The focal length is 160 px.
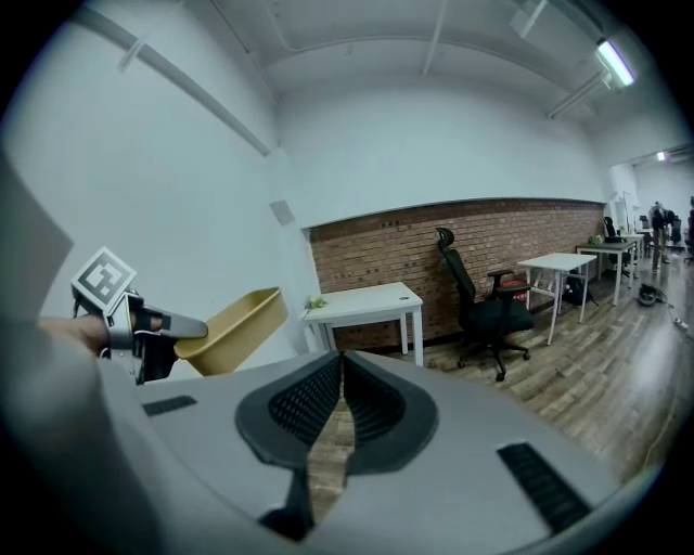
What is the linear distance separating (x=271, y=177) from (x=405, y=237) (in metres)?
1.310

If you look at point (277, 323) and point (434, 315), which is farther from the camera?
point (434, 315)

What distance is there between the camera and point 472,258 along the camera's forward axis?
4.637 feet

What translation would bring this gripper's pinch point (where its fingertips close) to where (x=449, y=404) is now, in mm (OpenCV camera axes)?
(47, -2, -59)

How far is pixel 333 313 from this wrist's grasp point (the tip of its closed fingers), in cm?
93.9

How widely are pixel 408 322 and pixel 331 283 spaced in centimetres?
86.6

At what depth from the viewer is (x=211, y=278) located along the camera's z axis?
25.03 inches

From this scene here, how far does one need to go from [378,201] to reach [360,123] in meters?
0.824

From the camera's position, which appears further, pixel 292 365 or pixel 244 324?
pixel 244 324

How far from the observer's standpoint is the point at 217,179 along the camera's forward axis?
0.690m

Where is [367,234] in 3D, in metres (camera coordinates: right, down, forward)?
(0.202, -0.379, 1.518)

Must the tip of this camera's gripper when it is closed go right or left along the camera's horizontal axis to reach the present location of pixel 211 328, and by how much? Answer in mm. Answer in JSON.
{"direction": "left", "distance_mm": 208}

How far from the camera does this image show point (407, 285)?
1.532 metres

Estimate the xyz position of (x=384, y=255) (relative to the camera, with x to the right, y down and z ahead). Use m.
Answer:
(0.366, -0.185, 1.524)

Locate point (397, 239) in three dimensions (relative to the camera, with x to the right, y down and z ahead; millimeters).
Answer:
(487, -337, 1489)

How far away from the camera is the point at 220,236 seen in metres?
0.716

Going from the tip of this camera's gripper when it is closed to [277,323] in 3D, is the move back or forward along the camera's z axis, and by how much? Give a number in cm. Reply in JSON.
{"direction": "forward", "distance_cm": 12.1}

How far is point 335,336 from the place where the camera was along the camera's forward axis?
1.685 meters

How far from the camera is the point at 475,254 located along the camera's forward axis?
4.604 feet

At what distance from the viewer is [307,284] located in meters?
1.447

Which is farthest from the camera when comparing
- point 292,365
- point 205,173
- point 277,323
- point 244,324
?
point 205,173

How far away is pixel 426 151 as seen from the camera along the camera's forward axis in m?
1.203

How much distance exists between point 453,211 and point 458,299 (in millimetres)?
884

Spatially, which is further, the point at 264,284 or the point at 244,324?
the point at 264,284

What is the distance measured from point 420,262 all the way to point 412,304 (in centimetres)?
69.2

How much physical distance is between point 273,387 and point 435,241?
168.8 centimetres

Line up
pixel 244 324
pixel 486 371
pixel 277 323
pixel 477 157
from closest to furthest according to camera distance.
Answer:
pixel 244 324
pixel 277 323
pixel 486 371
pixel 477 157
